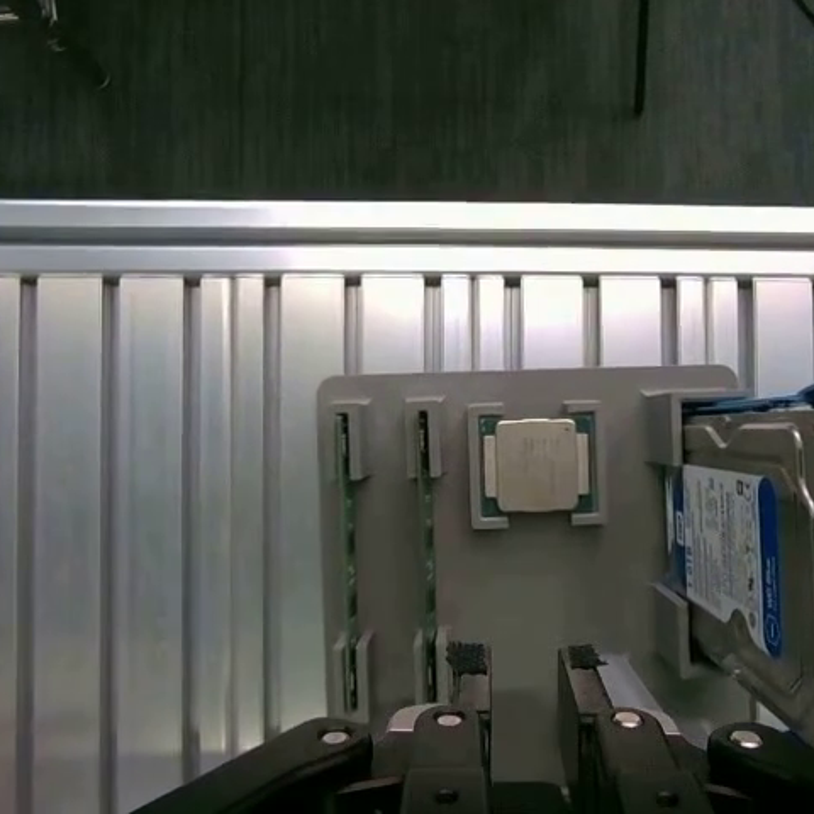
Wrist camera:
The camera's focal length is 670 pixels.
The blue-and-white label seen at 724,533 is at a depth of 254 millimeters.
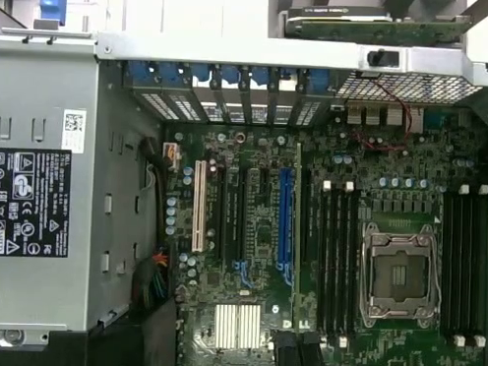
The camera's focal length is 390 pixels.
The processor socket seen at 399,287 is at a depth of 382 millimeters.
